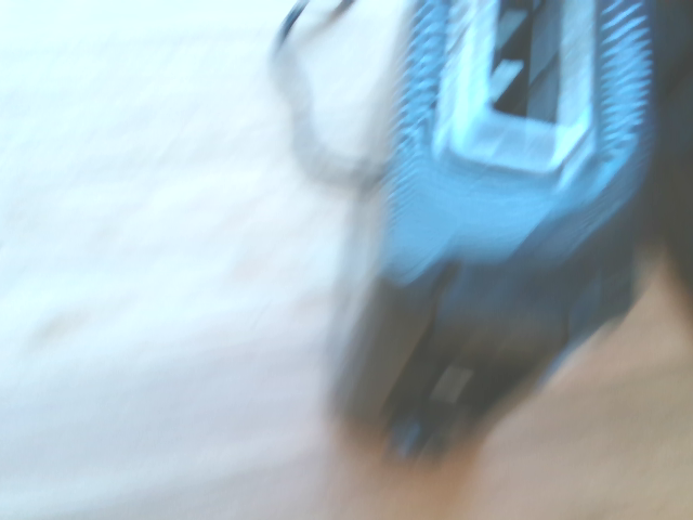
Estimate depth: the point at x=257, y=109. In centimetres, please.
37.2 centimetres
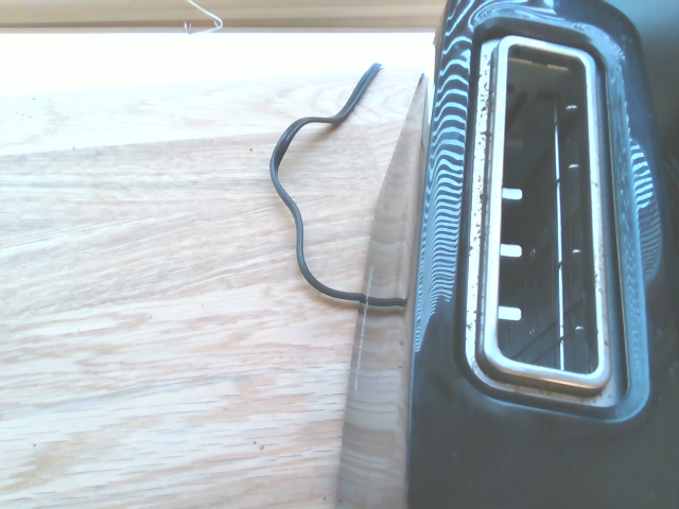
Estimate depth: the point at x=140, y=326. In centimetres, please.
31.4 centimetres
